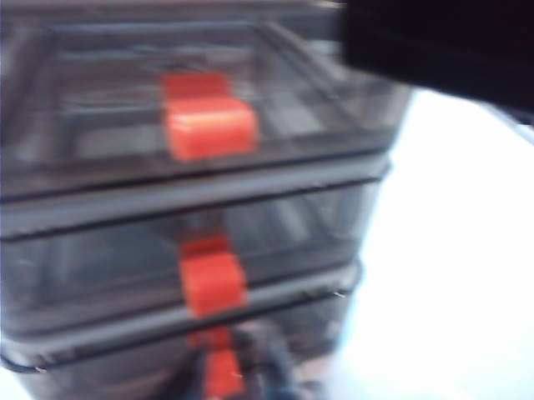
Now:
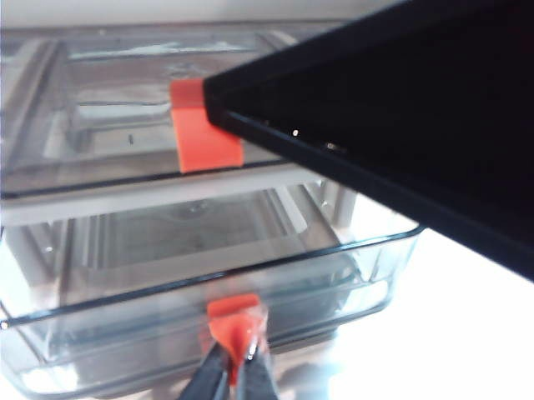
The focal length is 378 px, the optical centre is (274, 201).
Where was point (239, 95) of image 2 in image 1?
moved
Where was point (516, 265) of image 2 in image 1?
moved
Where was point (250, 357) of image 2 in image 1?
moved
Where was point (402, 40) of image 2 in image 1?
moved
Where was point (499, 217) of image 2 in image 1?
moved
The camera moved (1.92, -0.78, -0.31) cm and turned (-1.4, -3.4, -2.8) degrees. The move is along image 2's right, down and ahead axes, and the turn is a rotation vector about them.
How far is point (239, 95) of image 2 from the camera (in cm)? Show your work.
In image 1: it moved, so can't triangulate
Depth: about 9.8 cm
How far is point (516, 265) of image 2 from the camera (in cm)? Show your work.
In image 1: it moved, so can't triangulate
Depth: about 6.3 cm
